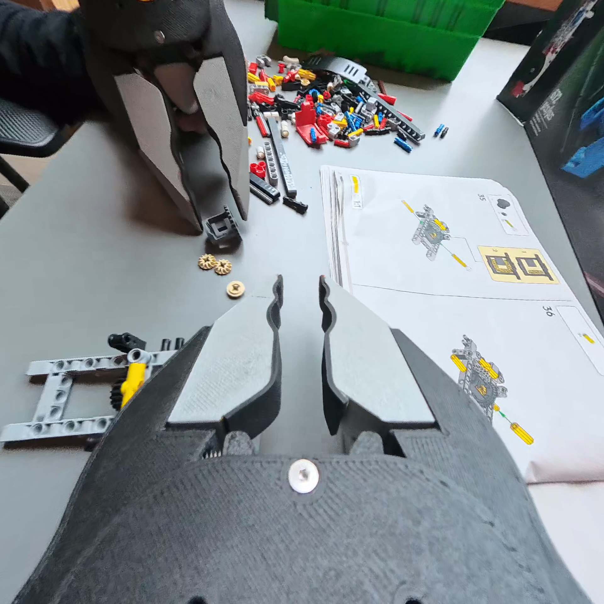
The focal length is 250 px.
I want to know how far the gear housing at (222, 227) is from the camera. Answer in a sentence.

That's 19.7 centimetres.

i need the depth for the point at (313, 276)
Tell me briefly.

Roughly 19.8 centimetres from the viewpoint.

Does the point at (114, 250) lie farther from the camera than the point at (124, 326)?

yes

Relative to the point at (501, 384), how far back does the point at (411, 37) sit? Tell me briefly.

By about 17.5 centimetres.

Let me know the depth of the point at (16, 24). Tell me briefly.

24.3 centimetres or so.

